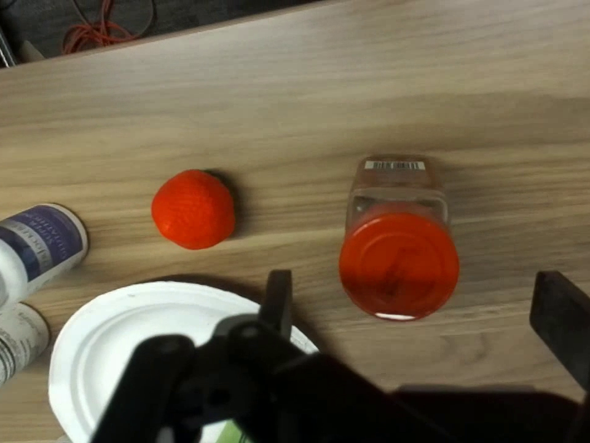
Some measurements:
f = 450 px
nearer to lens (the point at (141, 176) / the point at (484, 67)): point at (484, 67)
nearer to lens (the point at (385, 360) / the point at (190, 227)): point at (190, 227)
nearer to lens (the point at (466, 83) / the point at (41, 104)): point at (466, 83)
